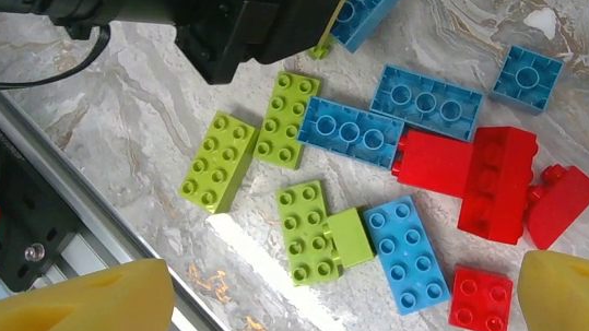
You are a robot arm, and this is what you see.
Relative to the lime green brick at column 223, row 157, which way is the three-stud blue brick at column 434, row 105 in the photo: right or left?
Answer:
right
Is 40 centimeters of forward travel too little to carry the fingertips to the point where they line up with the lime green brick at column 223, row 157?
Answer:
No
